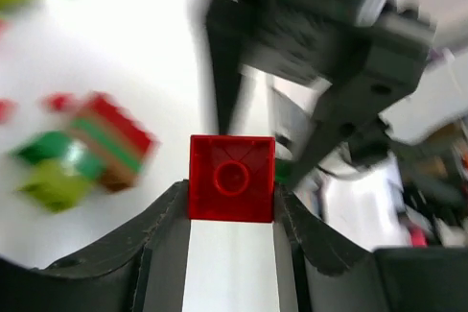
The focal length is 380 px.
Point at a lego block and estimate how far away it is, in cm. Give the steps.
Position in the image: (230, 168)
Opposite edges: (189, 177), (273, 180)
Size in the image = sqrt((273 - 189)^2 + (180 - 177)^2) = 84 px
True size: about 3.2 cm
Distance = focal length * true size / size in the image = 380 * 3.2 / 84 = 14.5 cm
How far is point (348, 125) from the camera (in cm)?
16.7
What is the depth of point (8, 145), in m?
0.249
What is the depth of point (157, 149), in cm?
35.7
